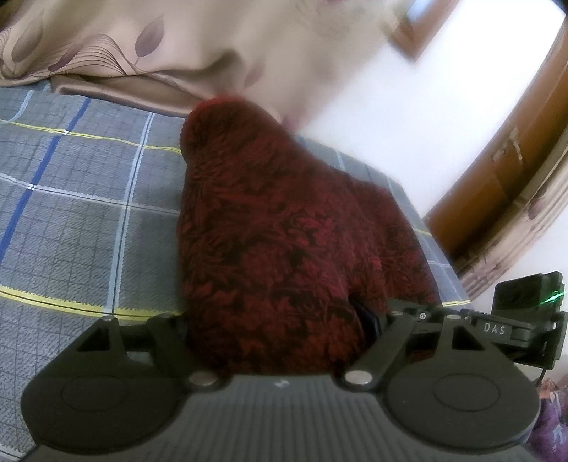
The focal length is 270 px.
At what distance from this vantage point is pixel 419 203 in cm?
87.1

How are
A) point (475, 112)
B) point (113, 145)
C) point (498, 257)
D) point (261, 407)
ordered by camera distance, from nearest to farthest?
point (261, 407) → point (113, 145) → point (475, 112) → point (498, 257)

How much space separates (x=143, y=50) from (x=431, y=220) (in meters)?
1.064

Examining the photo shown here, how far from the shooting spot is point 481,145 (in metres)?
0.710

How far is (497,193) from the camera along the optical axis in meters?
0.921

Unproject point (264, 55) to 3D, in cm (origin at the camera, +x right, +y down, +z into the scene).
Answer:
(-3.6, -35.1, 43.6)

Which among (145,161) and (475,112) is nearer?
(145,161)

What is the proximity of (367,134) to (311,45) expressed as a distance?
0.286 m

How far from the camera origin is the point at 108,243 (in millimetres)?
192

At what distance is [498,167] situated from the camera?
0.793m

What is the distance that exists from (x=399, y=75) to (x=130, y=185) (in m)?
0.623

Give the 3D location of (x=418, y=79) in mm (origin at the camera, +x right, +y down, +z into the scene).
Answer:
(347, -397, 528)

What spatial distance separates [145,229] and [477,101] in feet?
2.997

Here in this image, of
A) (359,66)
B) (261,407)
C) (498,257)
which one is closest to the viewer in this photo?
(261,407)

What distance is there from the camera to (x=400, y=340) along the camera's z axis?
0.249 ft

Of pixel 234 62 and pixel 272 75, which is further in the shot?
pixel 272 75

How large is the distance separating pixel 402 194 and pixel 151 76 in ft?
2.394

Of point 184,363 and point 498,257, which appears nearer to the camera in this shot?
point 184,363

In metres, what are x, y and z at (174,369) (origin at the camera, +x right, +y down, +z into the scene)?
(-0.030, 0.037, 0.062)

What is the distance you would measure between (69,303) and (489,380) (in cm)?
23.2

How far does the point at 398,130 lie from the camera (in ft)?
2.090

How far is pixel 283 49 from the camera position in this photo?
0.434 metres

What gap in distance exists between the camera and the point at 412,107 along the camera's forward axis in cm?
58.9
